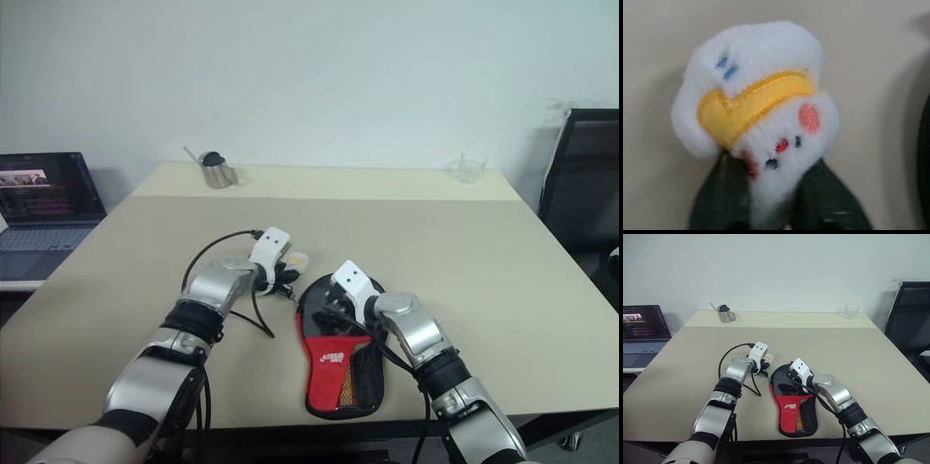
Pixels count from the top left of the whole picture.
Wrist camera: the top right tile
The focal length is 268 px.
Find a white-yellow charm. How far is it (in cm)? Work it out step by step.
Location: (752, 94)
Endpoints: (707, 40), (811, 165)
Size in the image = √((811 − 707)² + (165 − 40)²) = 163 px
Actual size ≈ 5.1 cm
Depth = focal length × actual size / size in the image = 268 × 5.1 / 163 = 8.4 cm
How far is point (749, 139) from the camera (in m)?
0.07
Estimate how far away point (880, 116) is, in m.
0.11
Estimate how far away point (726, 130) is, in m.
0.08
